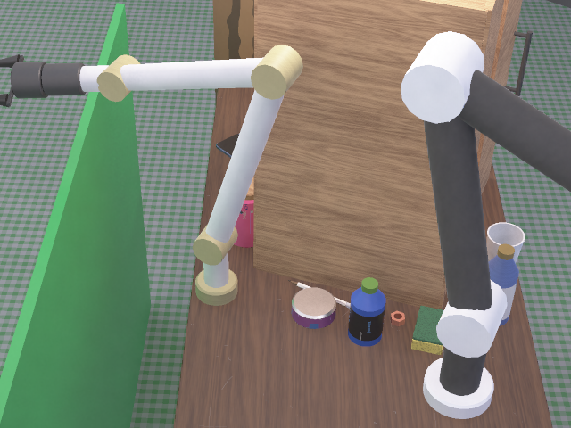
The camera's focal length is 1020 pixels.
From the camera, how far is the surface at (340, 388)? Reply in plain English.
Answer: Roughly 1.8m from the viewpoint.
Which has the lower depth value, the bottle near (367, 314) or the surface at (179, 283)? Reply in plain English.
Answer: That's the bottle near (367, 314).
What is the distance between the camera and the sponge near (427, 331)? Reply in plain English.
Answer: Somewhere near 1.9m.
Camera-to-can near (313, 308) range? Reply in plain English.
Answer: Looks like 1.9m.
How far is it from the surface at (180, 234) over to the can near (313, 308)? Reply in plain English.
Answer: 1.5m
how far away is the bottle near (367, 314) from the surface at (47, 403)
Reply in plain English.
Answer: Looks like 0.6m.
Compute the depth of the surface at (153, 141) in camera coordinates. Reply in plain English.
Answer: Around 3.8m.
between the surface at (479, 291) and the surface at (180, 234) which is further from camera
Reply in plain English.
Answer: I'd go with the surface at (180, 234).
